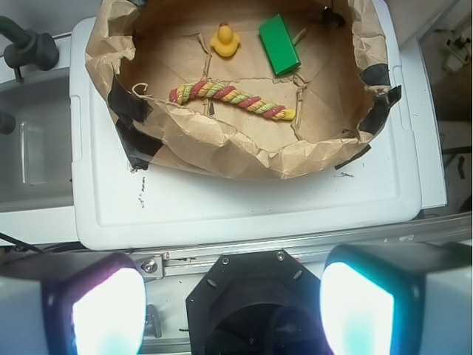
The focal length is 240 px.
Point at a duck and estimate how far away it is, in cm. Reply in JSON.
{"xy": [225, 41], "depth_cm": 27.4}
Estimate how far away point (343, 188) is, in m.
0.282
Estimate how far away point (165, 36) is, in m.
0.290
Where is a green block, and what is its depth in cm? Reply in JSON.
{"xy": [281, 52], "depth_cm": 27.1}
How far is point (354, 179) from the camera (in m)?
0.283
